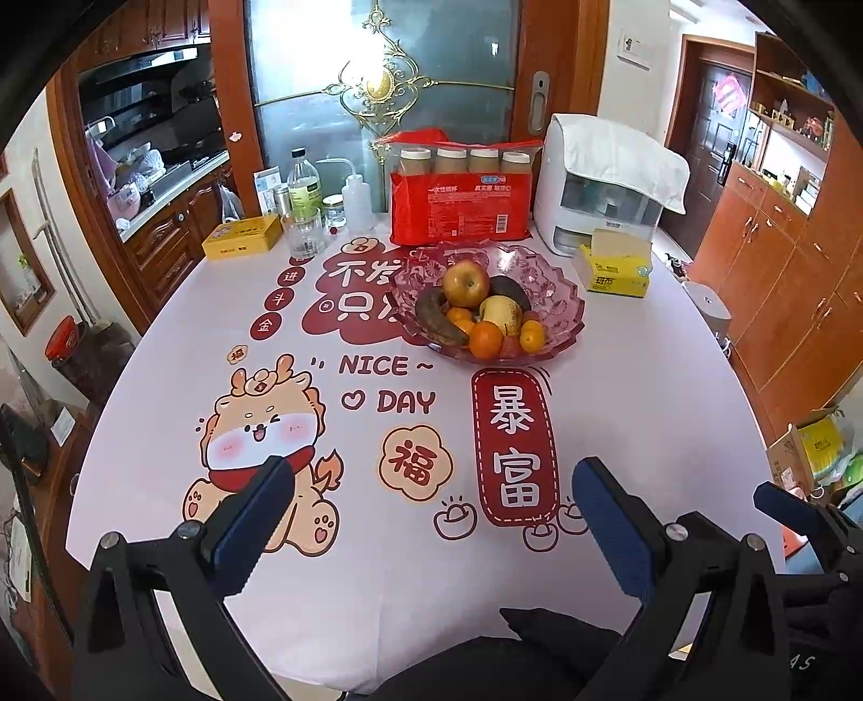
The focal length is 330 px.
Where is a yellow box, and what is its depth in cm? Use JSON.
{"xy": [256, 234], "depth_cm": 61.4}
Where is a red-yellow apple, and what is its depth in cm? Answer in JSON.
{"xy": [465, 283], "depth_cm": 43.1}
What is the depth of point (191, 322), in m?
0.506
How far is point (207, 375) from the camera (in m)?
0.429
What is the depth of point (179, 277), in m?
1.288
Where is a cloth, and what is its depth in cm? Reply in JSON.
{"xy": [600, 149], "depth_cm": 43.5}
